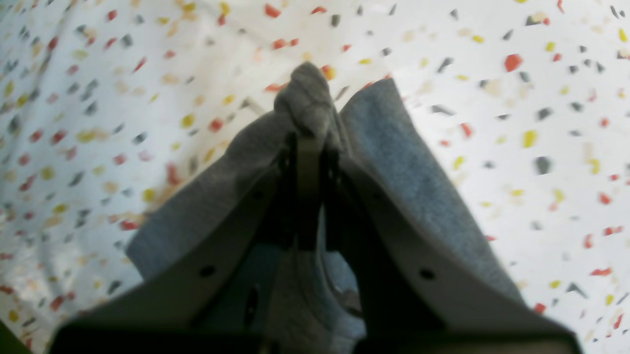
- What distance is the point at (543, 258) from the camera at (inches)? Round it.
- Approx. 8in.
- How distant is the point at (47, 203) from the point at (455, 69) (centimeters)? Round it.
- Approx. 37cm.
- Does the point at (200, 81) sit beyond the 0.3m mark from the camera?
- No.
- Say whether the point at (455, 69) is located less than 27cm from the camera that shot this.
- Yes.
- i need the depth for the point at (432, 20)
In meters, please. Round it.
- Approx. 0.21m.
